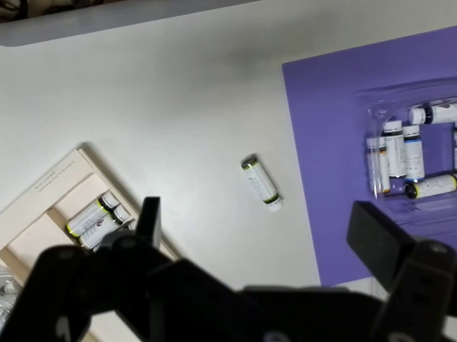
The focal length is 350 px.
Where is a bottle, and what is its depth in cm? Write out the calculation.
Location: (261, 182)
Edge pixels: (246, 157), (278, 209)
Apparent size = sqrt((278 - 246)^2 + (209 - 157)^2) = 61 px
True size ≈ 8.8 cm
Distance = focal length * true size / apparent size = 350 * 8.8 / 61 = 50.5 cm
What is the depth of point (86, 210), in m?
0.476
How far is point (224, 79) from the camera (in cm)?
47.5
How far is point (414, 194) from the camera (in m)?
0.481
